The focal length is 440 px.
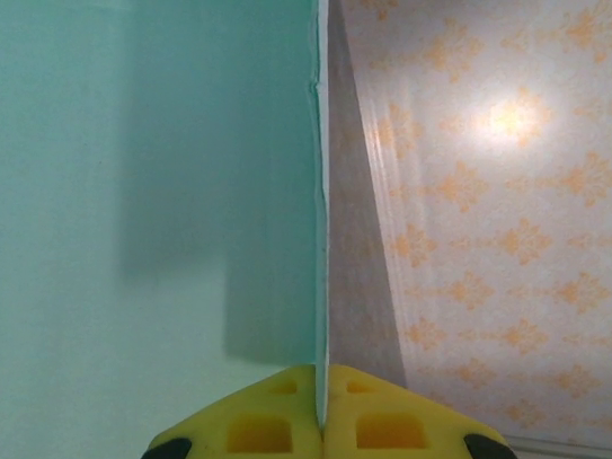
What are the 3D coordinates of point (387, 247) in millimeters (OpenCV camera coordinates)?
(101, 22, 543)

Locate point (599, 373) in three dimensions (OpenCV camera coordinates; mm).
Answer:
(369, 182, 540)

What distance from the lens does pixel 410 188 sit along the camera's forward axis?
0.493 m

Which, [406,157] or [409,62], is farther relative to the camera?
[406,157]

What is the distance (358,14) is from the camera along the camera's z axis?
0.416 meters

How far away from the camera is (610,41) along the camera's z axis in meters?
0.363

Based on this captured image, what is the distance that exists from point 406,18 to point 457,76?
0.239 feet

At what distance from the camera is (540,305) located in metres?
0.517

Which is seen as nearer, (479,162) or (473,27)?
(473,27)

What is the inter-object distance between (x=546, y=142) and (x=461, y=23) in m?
0.143

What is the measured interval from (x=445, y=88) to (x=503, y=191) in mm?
127

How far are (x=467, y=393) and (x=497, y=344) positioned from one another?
0.349 feet

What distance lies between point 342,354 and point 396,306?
220mm

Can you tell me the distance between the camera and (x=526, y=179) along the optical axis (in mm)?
446

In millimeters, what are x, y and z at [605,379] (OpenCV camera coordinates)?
(378, 189, 541)

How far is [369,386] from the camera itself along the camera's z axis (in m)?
0.081

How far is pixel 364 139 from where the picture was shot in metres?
0.478

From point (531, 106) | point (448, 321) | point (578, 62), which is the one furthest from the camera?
point (448, 321)

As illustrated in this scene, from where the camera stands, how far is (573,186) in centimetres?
43.5

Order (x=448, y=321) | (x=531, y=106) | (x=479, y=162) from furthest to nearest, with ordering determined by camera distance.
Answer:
1. (x=448, y=321)
2. (x=479, y=162)
3. (x=531, y=106)

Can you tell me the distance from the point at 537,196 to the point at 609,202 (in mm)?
68

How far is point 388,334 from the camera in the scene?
1.821ft

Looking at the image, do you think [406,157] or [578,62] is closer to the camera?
[578,62]
